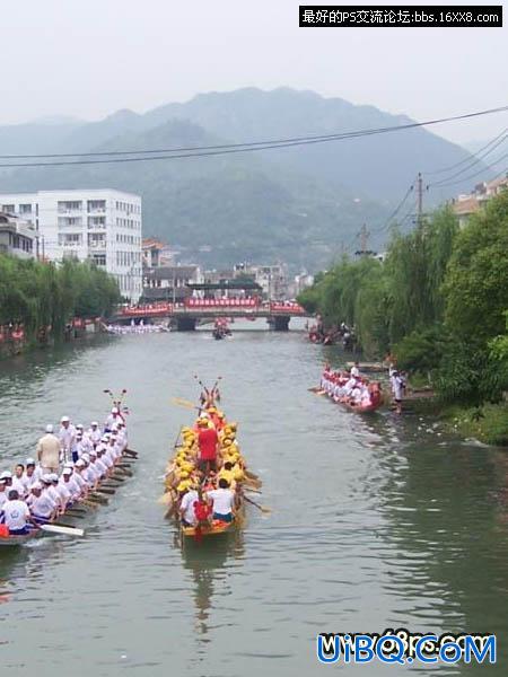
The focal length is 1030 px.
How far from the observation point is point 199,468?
23.1 metres

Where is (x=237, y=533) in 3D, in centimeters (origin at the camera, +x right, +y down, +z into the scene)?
(-31, 371, 1964)

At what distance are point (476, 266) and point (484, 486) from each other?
21.6ft

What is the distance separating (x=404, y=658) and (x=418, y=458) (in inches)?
559

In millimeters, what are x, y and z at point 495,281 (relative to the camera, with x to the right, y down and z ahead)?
(6298, -1490, 26906)

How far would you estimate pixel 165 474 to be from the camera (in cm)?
2569

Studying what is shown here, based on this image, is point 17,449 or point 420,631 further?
point 17,449

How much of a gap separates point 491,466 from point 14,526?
42.6 feet

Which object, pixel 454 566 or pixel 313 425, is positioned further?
pixel 313 425

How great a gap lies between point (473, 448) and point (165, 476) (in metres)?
9.33

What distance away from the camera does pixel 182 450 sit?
2336 centimetres

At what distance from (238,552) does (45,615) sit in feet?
14.0

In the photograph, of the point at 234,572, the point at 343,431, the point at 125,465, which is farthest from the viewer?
the point at 343,431

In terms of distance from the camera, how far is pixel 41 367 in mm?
59562

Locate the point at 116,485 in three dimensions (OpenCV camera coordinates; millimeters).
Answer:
(-3232, 3472, 24266)

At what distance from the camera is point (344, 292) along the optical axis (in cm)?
7675

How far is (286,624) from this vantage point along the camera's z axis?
49.1 feet

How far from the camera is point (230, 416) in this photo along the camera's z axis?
38750 mm

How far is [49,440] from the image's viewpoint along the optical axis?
2380 centimetres

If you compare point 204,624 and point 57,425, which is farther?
point 57,425

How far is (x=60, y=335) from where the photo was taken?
7988 cm

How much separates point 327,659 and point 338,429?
2115cm

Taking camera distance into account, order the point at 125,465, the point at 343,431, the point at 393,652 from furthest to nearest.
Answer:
the point at 343,431, the point at 125,465, the point at 393,652
